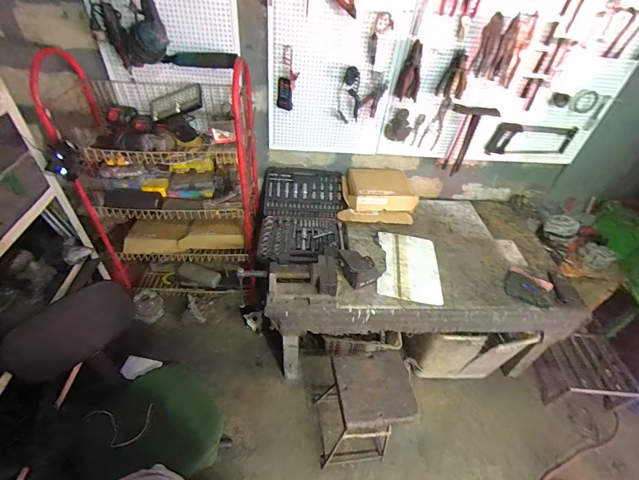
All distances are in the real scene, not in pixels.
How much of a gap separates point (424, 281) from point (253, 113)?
968 millimetres

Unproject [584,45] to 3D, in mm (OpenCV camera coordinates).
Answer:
(1005, -737, 1270)

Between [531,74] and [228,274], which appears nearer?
[531,74]

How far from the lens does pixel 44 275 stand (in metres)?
1.177

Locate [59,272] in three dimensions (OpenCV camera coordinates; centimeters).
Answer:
(-94.3, 11.9, 121.5)

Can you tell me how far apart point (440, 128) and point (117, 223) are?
1404mm

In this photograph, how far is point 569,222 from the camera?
1.684 meters

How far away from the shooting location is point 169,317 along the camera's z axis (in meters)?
1.650

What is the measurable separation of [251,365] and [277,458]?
0.387 m

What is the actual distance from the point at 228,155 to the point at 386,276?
759 mm

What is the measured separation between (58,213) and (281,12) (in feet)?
3.436

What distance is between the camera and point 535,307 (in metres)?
1.325

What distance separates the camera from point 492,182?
179.5 centimetres

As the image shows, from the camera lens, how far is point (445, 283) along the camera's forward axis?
1360 mm

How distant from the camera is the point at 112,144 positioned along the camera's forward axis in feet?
3.852

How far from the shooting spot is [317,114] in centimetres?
144.7

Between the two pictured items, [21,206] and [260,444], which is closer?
[21,206]

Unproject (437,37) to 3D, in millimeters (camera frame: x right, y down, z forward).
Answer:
(436, -748, 1240)

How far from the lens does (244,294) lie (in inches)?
66.85

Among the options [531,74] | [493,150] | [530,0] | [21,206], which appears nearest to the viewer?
[21,206]

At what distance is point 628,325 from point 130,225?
96.00 inches

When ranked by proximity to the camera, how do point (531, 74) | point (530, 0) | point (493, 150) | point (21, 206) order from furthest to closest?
1. point (493, 150)
2. point (531, 74)
3. point (530, 0)
4. point (21, 206)

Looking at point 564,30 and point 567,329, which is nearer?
point 564,30
